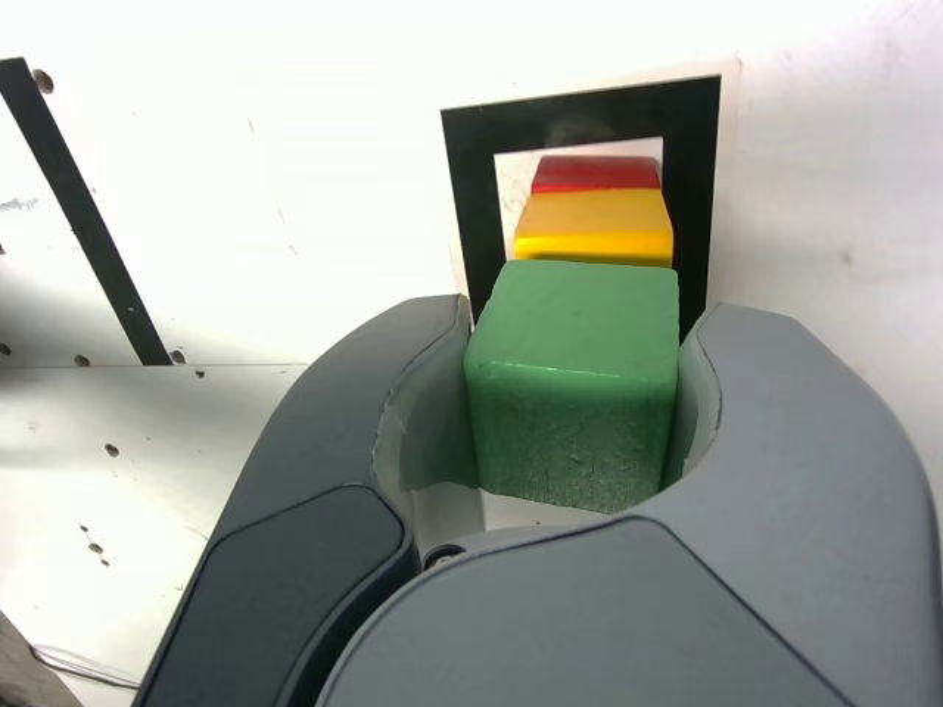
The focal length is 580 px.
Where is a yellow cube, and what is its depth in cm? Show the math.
Position in the image: (607, 224)
Endpoints: (517, 227), (671, 227)
Apparent span = 671 - 517 = 154 px
Actual span ≈ 4.0 cm
Distance = focal length * actual span / apparent span = 580 * 4.0 / 154 = 15.1 cm
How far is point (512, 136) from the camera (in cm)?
21.3
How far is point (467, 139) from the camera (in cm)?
21.7
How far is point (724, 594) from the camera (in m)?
0.055
